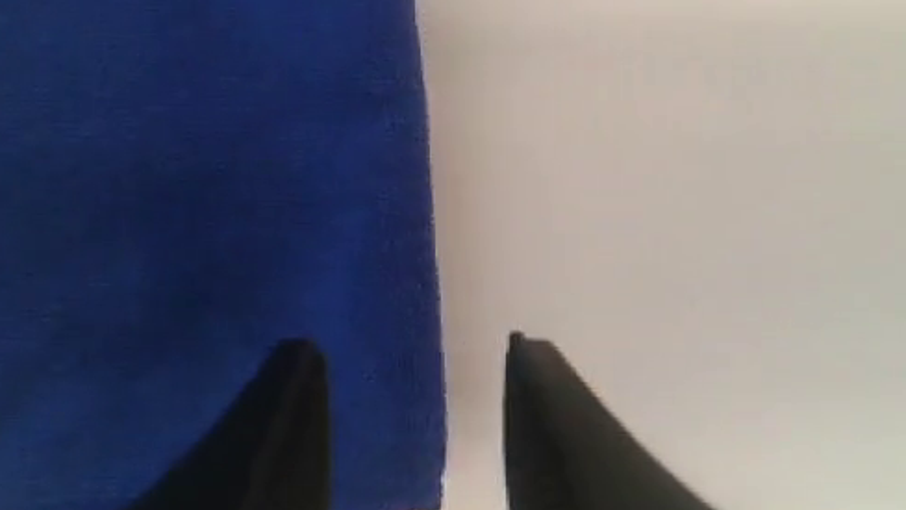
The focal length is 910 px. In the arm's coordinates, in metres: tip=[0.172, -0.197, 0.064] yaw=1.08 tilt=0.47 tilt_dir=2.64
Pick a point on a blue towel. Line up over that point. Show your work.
Blue towel: at (119, 112)
Going straight down, the gripper lands at: (409, 371)
Gap right in the image ≈ -0.053 m
Gap up in the image ≈ 0.046 m
Image right, in the arm's axes = (cos(yaw), sin(yaw)) = (cos(1.08), sin(1.08)) = (0.471, 0.882)
Image up, in the arm's axes = (-sin(yaw), cos(yaw)) = (-0.882, 0.471)
Move = gap right × image right + gap up × image up = -0.053 × (0.471, 0.882) + 0.046 × (-0.882, 0.471) = (-0.066, -0.025) m
Target = tip + move = (0.172, -0.197) + (-0.066, -0.025) = (0.106, -0.222) m
Length of the move = √((-0.066)² + (-0.025)²) = 0.071 m
Lined up before moving (within 0.02 m)? 0.071 ≥ 0.02, so no
